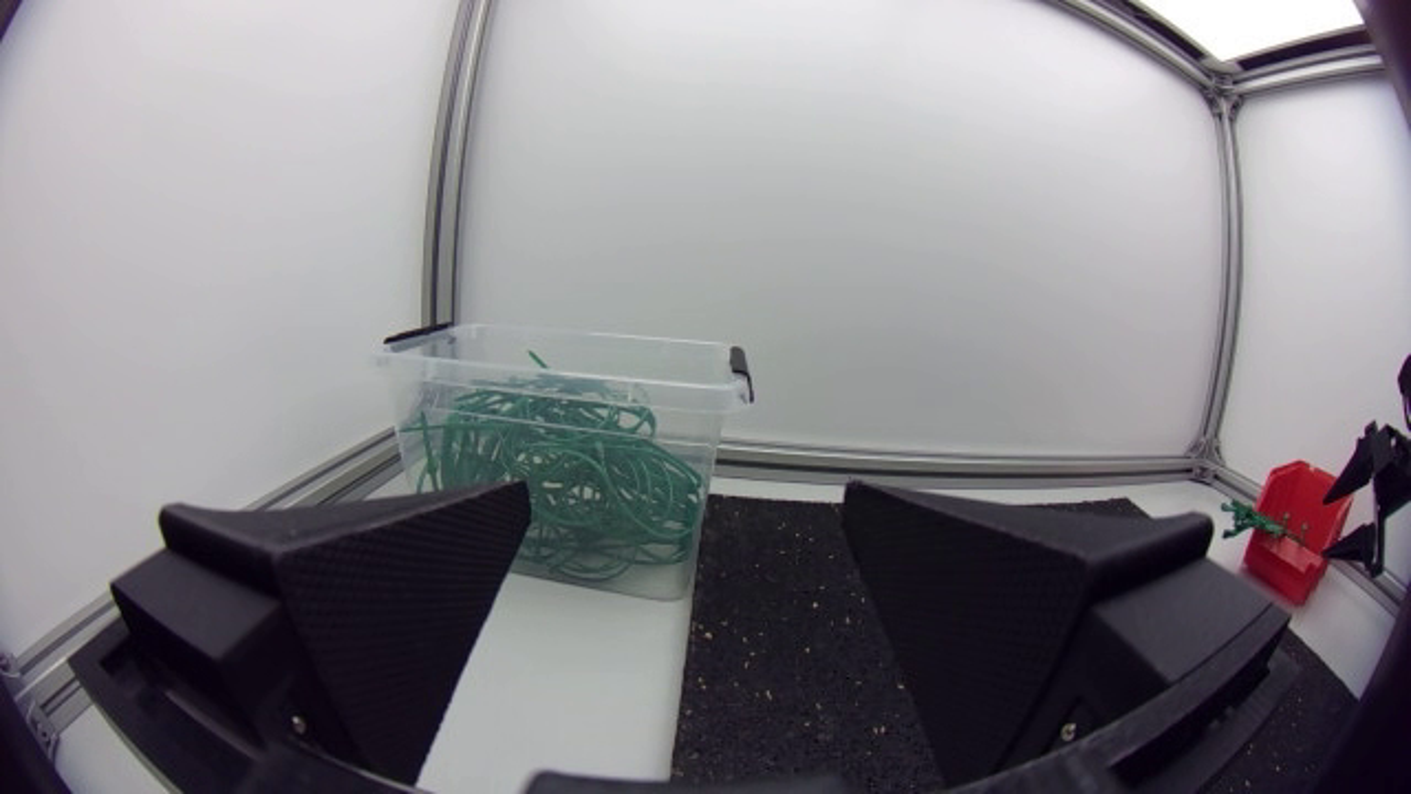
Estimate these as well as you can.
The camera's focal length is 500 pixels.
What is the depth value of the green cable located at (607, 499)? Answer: approx. 33.2 cm
